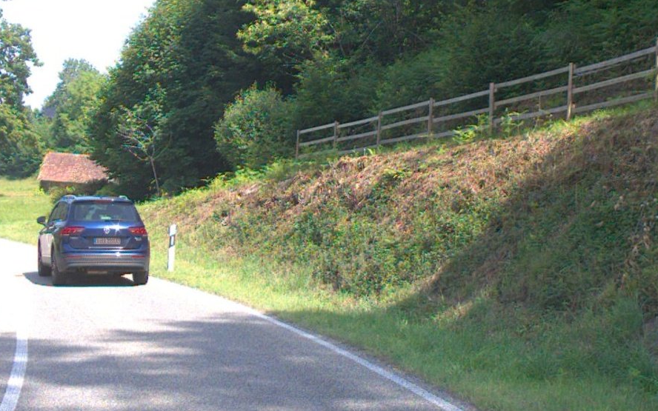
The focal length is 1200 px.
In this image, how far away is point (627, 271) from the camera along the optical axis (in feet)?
43.7

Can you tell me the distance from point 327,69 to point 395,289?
2114 centimetres

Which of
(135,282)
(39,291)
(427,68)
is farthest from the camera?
(427,68)

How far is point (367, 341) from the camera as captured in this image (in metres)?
13.2

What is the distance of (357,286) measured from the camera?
72.8 feet

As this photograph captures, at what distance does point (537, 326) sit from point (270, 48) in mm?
33925

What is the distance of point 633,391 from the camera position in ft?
30.3

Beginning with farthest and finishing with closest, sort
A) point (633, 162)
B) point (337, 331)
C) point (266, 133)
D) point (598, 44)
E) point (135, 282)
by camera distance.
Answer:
point (266, 133) > point (598, 44) > point (135, 282) > point (633, 162) > point (337, 331)

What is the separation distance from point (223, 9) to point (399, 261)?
34.2m

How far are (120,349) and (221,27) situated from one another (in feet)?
123

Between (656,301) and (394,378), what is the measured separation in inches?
126

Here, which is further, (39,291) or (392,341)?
(39,291)

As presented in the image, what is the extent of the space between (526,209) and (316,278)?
7.11m

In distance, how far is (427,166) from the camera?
24026 mm

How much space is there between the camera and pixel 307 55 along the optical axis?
46809 millimetres

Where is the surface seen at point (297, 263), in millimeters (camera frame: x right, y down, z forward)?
(-691, 1207, 26284)

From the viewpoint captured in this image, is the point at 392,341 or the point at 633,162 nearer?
the point at 392,341

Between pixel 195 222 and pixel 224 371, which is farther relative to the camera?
pixel 195 222

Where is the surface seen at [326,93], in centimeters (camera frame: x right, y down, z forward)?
(-9, -365, 4092)

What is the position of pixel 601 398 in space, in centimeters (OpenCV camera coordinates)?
(204, 138, 910)

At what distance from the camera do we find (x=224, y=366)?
11.6m

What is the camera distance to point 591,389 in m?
9.58

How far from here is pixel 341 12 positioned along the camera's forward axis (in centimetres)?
4653
